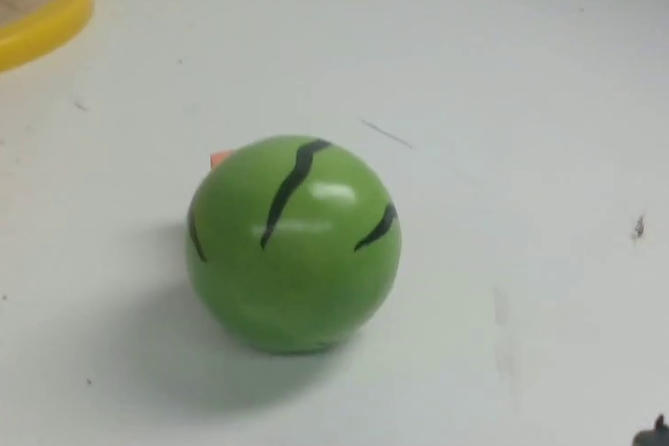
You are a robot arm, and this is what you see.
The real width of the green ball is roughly 72 mm.
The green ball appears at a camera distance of 255 mm.
